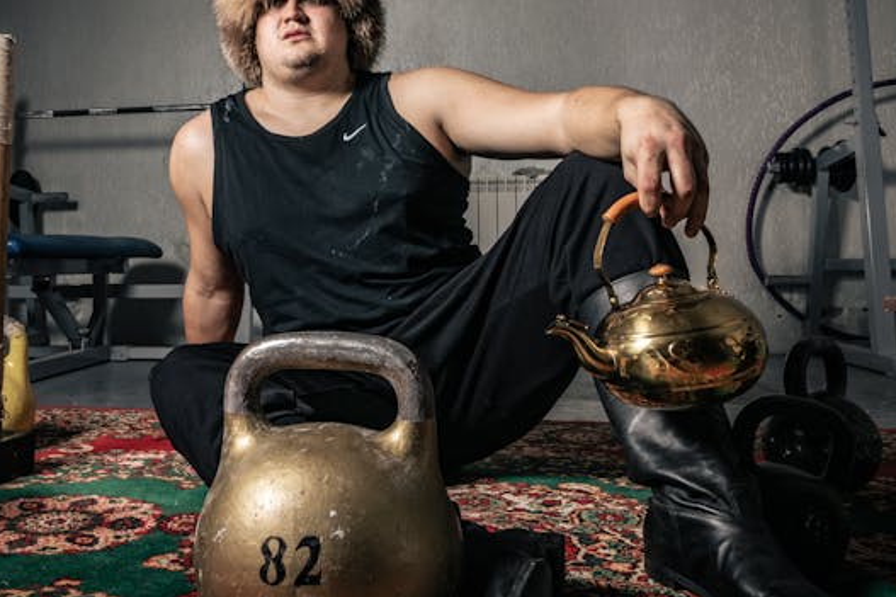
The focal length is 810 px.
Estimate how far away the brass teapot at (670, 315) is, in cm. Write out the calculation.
Edges: (592, 265), (767, 351)
Real size ≈ 19.8 cm
Apparent size = √((767 − 592)² + (351 − 265)²) = 195 px
Distance = focal length × real size ÷ apparent size = 810 × 19.8 ÷ 195 = 82.2 cm
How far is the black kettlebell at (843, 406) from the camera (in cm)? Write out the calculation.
Edges: (794, 344), (879, 468)
Real size ≈ 27.4 cm
Apparent size = √((879 − 794)² + (468 − 344)²) = 150 px
Distance = focal length × real size ÷ apparent size = 810 × 27.4 ÷ 150 = 148.0 cm
